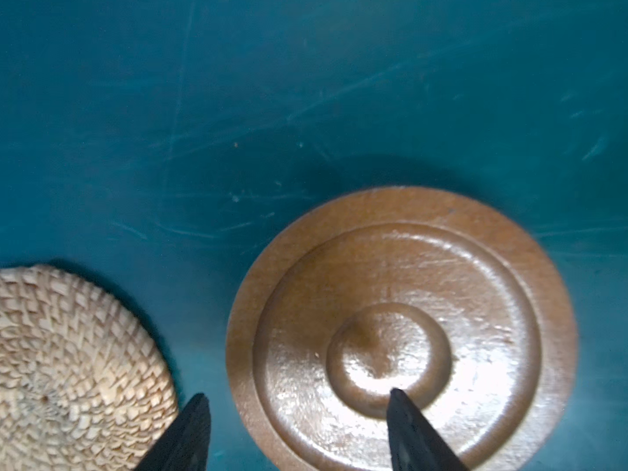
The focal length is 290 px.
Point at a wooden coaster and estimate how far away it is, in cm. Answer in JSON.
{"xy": [405, 291], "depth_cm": 9.1}
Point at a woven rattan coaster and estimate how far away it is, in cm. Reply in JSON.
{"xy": [49, 384], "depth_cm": 11.4}
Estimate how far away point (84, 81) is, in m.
0.094
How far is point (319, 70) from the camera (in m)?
0.088
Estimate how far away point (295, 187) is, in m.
0.095
